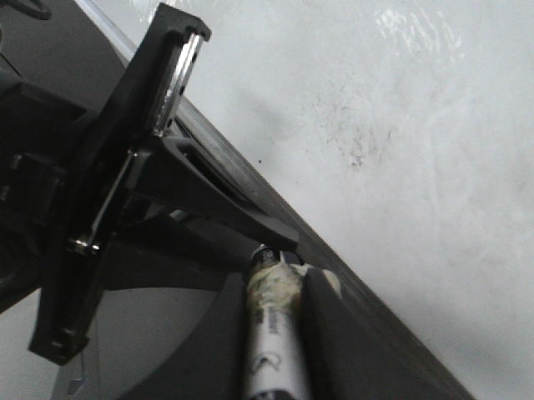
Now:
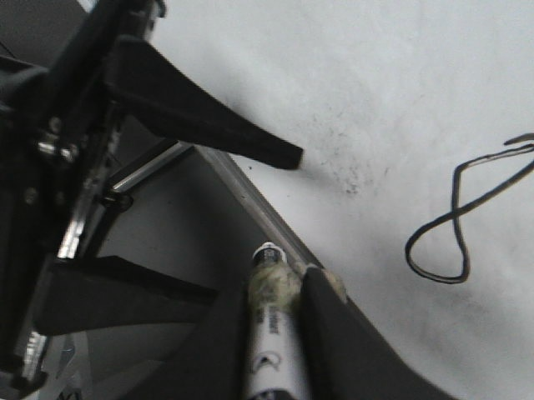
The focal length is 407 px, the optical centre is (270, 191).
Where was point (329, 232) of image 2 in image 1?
[336, 210]
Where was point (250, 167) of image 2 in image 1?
[260, 161]
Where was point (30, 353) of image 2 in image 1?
moved
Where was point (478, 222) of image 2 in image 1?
[483, 167]
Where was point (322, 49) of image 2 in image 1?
[323, 31]
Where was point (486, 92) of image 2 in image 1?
[478, 34]
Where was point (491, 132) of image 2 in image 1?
[486, 73]
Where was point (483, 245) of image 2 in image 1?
[491, 190]
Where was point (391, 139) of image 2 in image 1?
[392, 101]
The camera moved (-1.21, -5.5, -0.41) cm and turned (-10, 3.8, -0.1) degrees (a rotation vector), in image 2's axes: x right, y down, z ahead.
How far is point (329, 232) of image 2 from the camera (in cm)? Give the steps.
Same point in image 1: (336, 210)
Lens distortion: small
Corrected for the turn = (336, 210) rotated by (10, -3.8, 0.1) degrees = (309, 139)
Shift in y = 139 − 232 = -93 px
Pixels from centre = 139 − 191 = -52 px
Depth = (focal length × move down − pixels from centre × move ahead) ÷ shift = (407 × (-5.5) − (-52) × (-0.41)) ÷ (-93) = (-2238.5 − 21.32) ÷ (-93) = -2259.82 ÷ (-93) = 24.3 cm
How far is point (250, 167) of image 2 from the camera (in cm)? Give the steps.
Same point in image 1: (260, 161)
Lens distortion: small
Corrected for the turn = (260, 161) rotated by (10, -3.8, 0.1) degrees = (232, 88)
Shift in y = 88 − 167 = -79 px
Pixels from centre = 88 − 191 = -103 px
Depth = (focal length × move down − pixels from centre × move ahead) ÷ shift = (407 × (-5.5) − (-103) × (-0.41)) ÷ (-79) = (-2238.5 − 42.23) ÷ (-79) = -2280.73 ÷ (-79) = 28.9 cm
